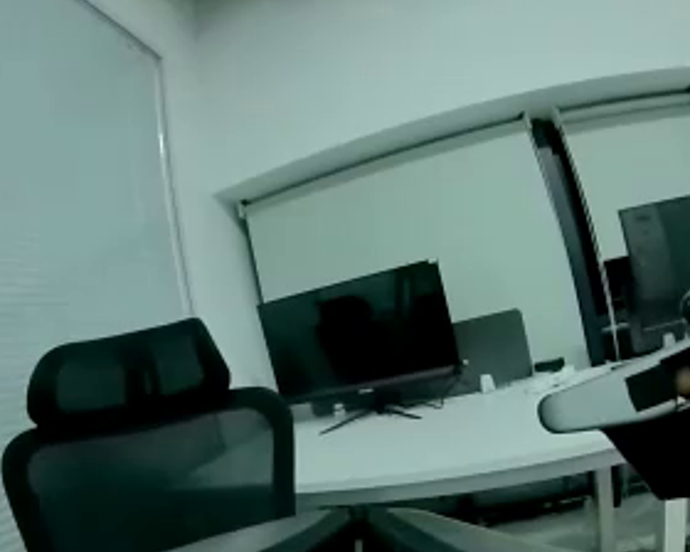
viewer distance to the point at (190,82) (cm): 172.8
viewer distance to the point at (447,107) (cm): 143.0
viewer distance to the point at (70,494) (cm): 50.0
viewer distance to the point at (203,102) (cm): 178.1
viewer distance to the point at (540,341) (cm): 137.6
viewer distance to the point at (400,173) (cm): 161.5
